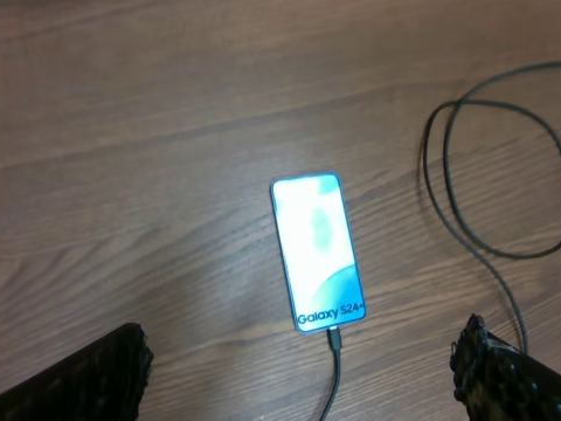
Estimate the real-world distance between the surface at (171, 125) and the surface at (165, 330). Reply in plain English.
Looks like 20.3cm.
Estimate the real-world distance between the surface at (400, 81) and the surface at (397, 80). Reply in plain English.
Looks like 0.3cm.
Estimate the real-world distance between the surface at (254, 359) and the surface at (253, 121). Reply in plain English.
Looks like 24.6cm.
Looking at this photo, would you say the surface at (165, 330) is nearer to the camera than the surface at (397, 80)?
yes
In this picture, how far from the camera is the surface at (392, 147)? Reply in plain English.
About 43.8cm.
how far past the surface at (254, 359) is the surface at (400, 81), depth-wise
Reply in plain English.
8.4cm farther.
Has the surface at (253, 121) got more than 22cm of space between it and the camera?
yes
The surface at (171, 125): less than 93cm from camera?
yes
